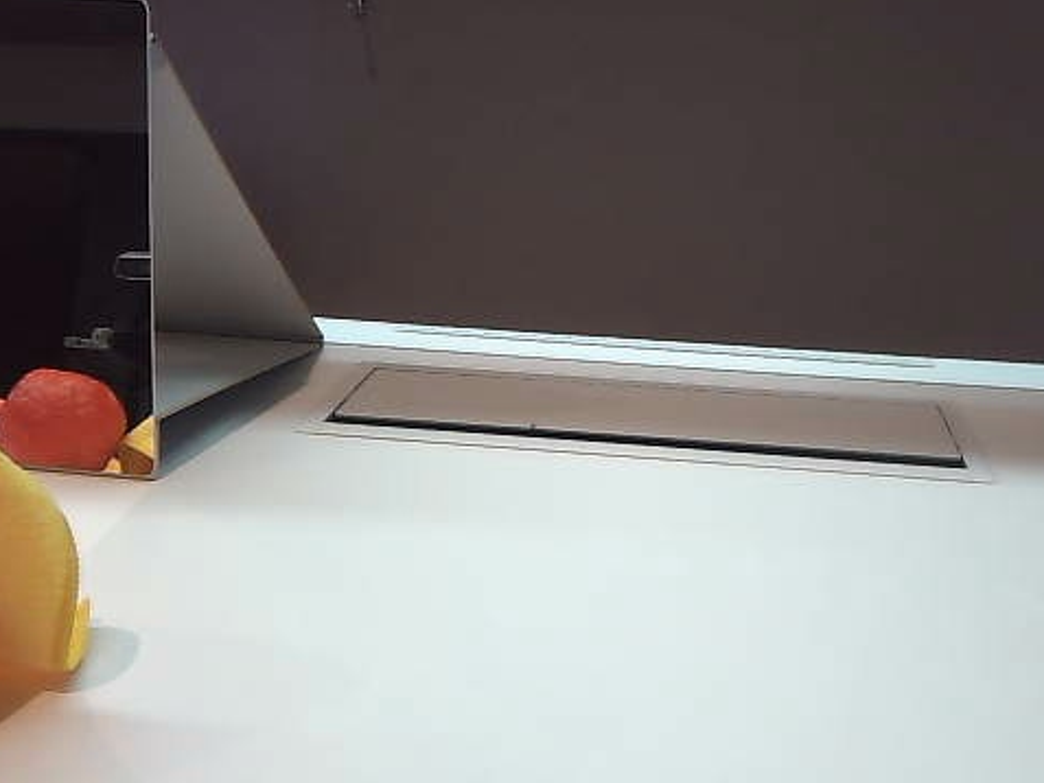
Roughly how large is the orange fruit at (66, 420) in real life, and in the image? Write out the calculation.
Real size ≈ 6.6 cm
Edges: (2, 413), (126, 427)
Apparent size = √((126 − 2)² + (427 − 413)²) = 125 px
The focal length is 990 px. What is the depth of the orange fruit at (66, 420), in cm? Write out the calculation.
Distance from the camera = focal length × real size / apparent size = 990 × 6.6 / 125 = 52.3 cm
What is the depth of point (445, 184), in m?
0.647
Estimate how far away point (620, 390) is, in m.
0.645
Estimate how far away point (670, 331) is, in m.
0.682
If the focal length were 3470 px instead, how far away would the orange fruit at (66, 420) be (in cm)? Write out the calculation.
Distance from the camera = focal length × real size / apparent size = 3470 × 6.6 / 125 = 183.2 cm
